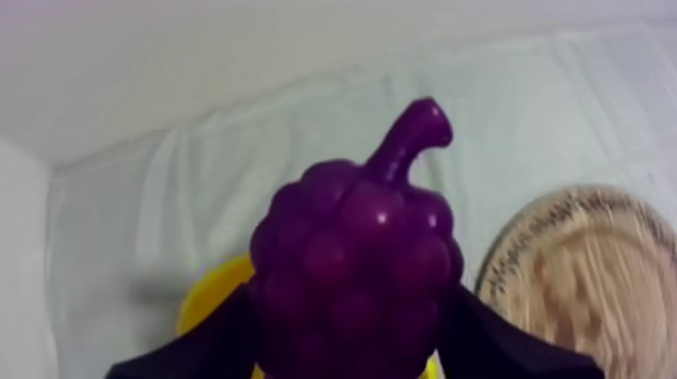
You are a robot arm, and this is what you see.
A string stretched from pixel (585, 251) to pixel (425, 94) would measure 27.7 centimetres.
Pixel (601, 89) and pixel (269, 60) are 46.3 centimetres apart.
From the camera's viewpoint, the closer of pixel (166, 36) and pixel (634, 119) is pixel (166, 36).
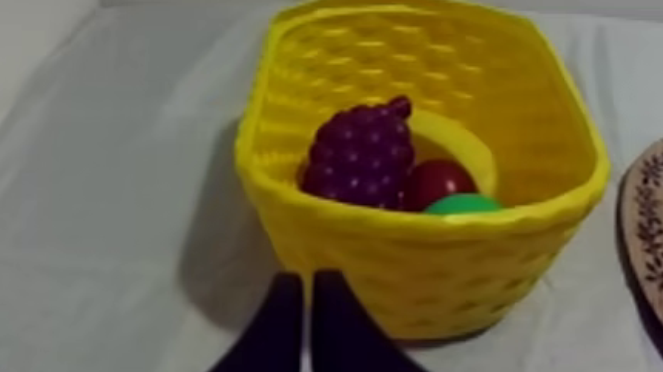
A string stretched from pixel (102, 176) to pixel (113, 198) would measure 3.1 centimetres.
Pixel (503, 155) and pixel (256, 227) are 17.3 centimetres apart.
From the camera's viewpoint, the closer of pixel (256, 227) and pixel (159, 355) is pixel (159, 355).
